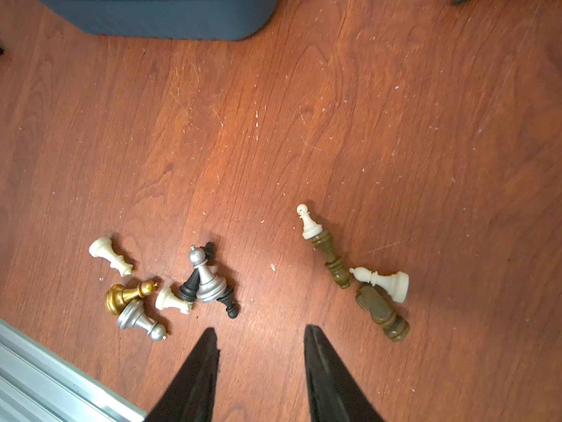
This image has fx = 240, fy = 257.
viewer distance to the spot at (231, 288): 19.2 centimetres
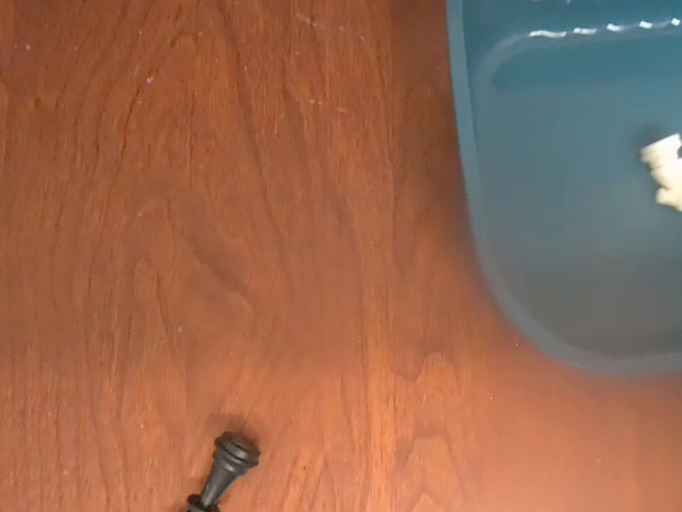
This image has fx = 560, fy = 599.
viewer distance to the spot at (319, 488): 23.5 centimetres
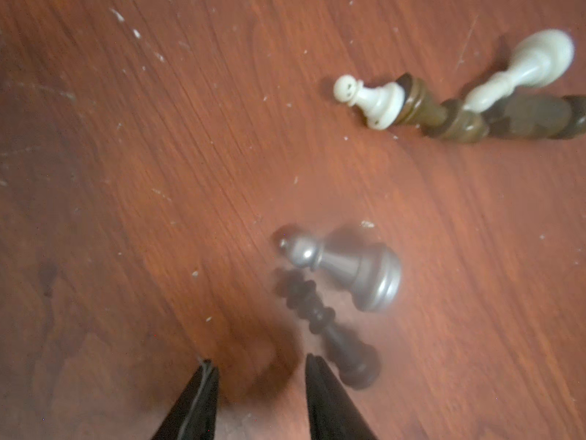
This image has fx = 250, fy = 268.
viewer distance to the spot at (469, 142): 11.5 centimetres
